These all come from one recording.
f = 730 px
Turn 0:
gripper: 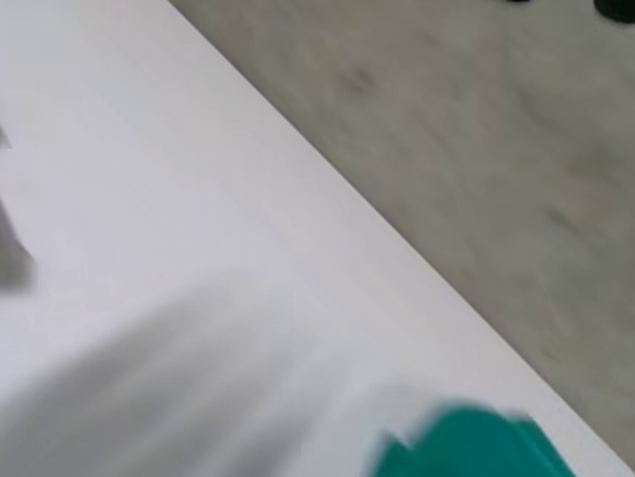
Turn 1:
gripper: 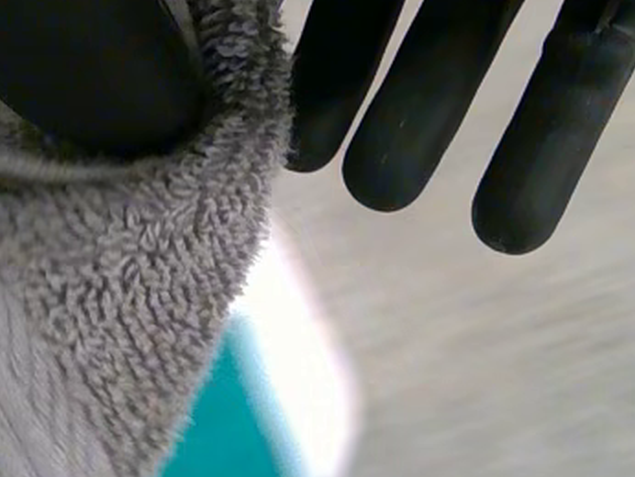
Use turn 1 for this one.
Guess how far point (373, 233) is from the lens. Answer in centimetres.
The depth is 65.2 centimetres.
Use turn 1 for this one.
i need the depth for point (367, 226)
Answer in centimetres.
65.1 centimetres, roughly.
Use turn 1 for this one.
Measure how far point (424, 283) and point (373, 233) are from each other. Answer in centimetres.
Looks like 6.4 centimetres.
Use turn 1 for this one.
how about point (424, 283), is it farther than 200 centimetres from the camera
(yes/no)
No
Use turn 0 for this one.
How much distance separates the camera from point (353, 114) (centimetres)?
The depth is 64.5 centimetres.
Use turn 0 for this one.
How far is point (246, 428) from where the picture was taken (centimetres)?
33.2 centimetres from the camera.
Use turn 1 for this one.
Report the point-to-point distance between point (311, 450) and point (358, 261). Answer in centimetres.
approx 17.5 centimetres
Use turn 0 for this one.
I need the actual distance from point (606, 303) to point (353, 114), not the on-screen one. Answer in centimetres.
I'd say 26.8 centimetres.
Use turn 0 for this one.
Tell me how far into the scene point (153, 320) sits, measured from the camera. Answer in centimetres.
About 34.1 centimetres.
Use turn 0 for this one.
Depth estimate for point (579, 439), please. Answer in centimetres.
Around 59.6 centimetres.
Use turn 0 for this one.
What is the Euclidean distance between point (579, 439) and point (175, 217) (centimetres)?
Close to 38.8 centimetres.
